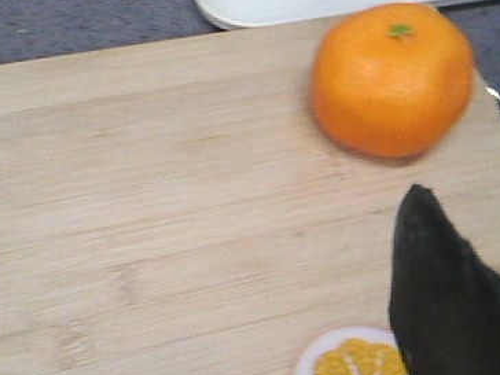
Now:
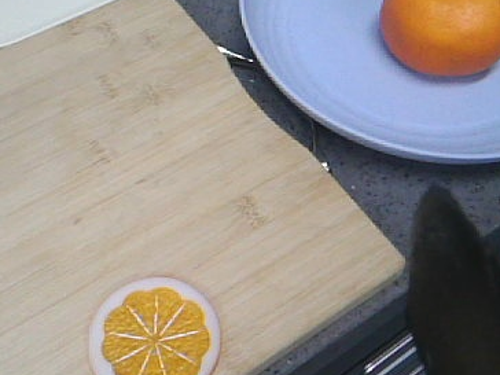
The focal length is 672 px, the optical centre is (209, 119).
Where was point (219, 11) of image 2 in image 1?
[488, 50]
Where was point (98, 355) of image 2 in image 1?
out of view
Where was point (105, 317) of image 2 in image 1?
[315, 357]
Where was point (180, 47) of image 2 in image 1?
hidden
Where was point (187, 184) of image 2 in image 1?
hidden
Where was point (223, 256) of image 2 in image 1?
hidden
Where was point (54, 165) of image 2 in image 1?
[283, 166]
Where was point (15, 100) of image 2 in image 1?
[254, 85]
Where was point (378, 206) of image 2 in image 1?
out of view
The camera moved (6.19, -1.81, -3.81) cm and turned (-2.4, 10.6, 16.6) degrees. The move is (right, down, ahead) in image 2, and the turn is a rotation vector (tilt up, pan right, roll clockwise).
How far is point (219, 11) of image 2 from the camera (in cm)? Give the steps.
In image 1: (488, 50)
Lens distortion: small
Without the rotation = (488, 50) rotated by (2.4, -10.6, -16.6) degrees = (321, -30)
Disparity in x = 321 − 219 = 102 px
Pixels from centre = 321 − 209 = 112 px
Depth = (focal length × move right − pixels from centre × move ahead) / disparity = (672 × 6.19 − 112 × (-3.81)) / 102 = (4159.68 − (-426.72)) / 102 = 4586.4 / 102 = 45.0 cm
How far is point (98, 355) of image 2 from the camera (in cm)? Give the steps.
In image 1: out of view, so can't triangulate
Depth by eye ≈ 29.5 cm
